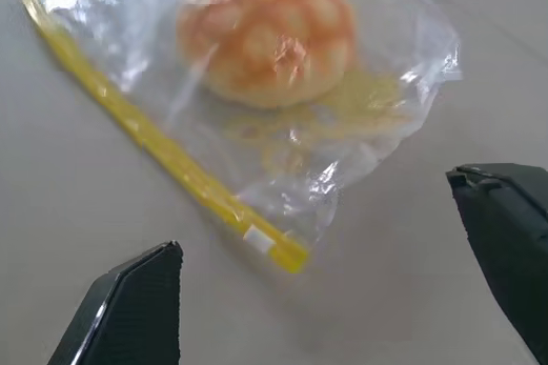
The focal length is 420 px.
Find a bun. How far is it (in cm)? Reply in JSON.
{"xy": [267, 28], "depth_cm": 17.6}
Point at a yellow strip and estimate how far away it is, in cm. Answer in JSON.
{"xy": [167, 154], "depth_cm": 17.4}
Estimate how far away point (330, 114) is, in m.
0.180
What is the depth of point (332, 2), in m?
0.190
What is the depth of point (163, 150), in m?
0.175
